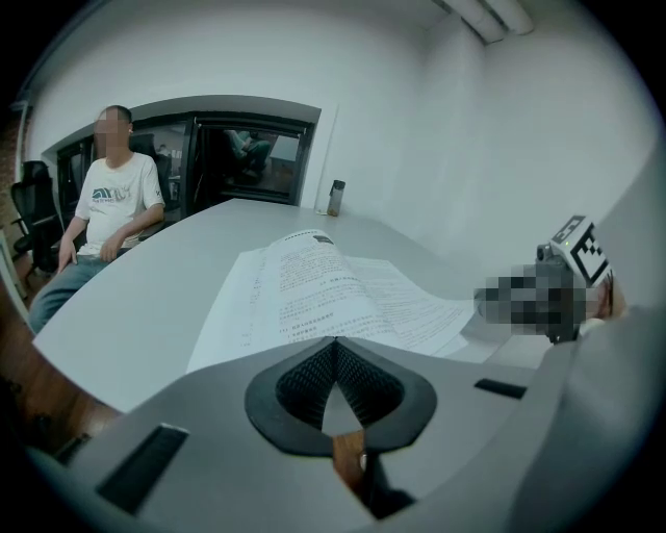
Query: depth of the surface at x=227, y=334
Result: 13.4 centimeters
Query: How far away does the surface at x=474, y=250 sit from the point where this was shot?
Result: 54.0 centimeters
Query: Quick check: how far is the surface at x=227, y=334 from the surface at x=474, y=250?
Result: 82.7 centimeters
